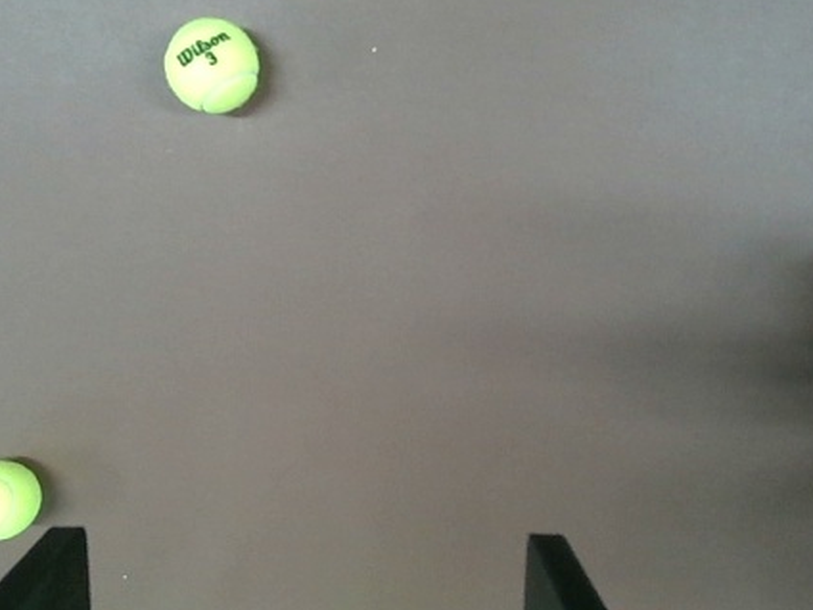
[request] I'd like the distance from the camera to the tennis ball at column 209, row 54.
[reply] 52.7 cm
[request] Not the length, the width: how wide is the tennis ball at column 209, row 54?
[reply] 6.6 cm
